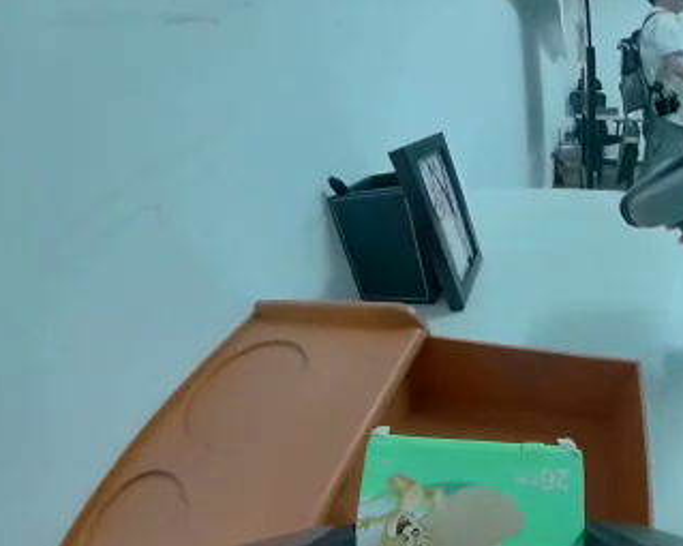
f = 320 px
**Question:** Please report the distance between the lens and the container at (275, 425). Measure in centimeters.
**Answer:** 17.0 cm

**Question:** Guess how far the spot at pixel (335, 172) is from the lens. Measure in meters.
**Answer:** 0.378 m

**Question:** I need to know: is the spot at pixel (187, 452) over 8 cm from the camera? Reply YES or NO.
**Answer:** YES

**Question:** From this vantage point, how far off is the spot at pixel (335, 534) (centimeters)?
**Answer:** 7.2 cm

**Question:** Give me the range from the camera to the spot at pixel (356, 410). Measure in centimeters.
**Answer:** 15.9 cm

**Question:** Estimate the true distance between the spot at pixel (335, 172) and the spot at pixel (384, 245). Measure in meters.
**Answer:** 0.100 m

